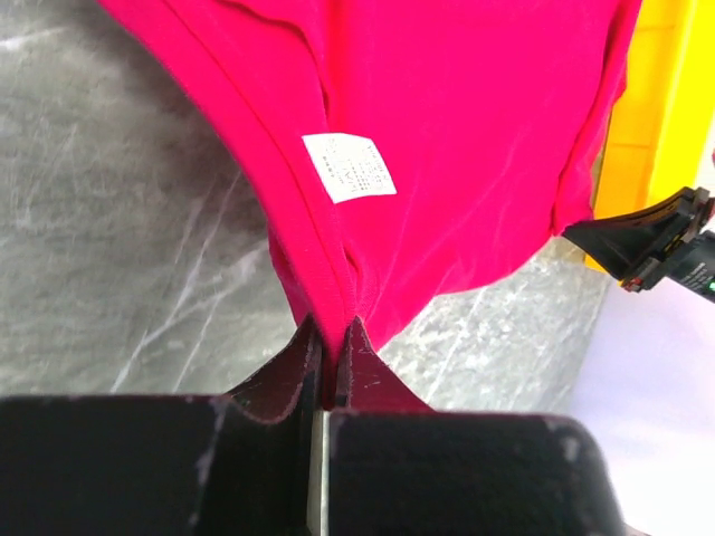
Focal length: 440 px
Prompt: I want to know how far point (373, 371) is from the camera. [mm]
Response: 93 millimetres

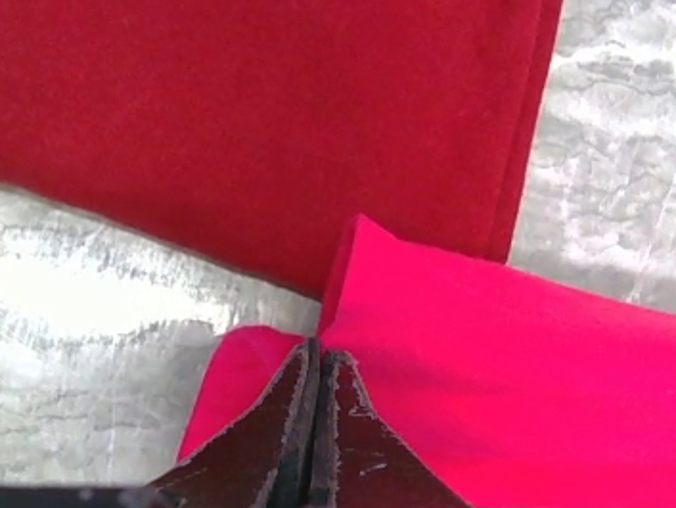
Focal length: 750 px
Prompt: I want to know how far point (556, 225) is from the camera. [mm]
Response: 253 millimetres

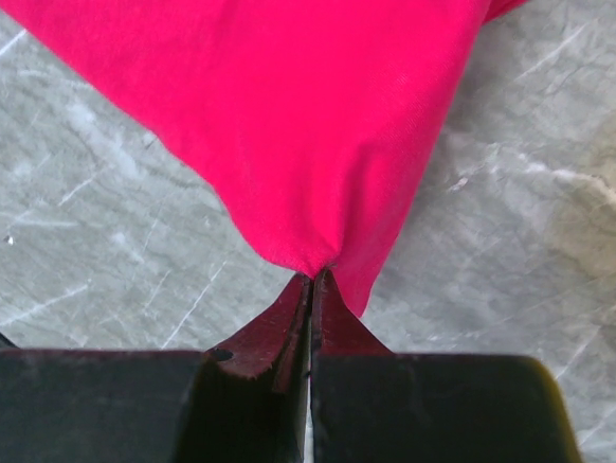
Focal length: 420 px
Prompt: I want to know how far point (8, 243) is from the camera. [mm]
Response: 262 millimetres

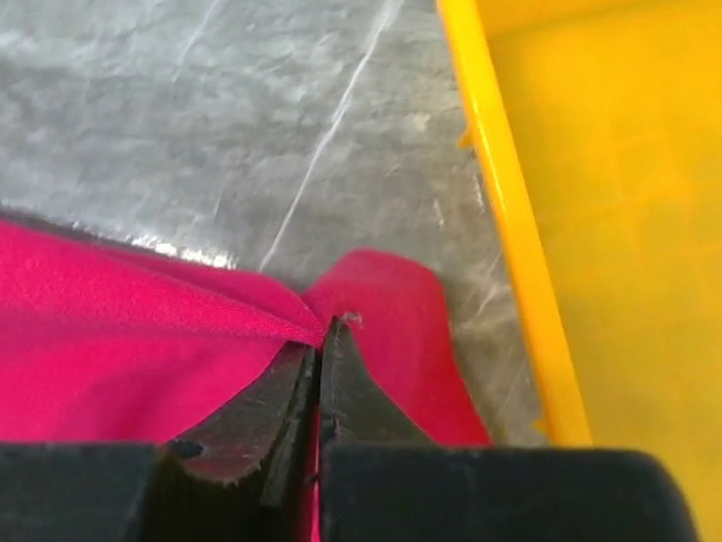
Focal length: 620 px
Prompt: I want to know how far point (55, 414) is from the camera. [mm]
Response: 264 millimetres

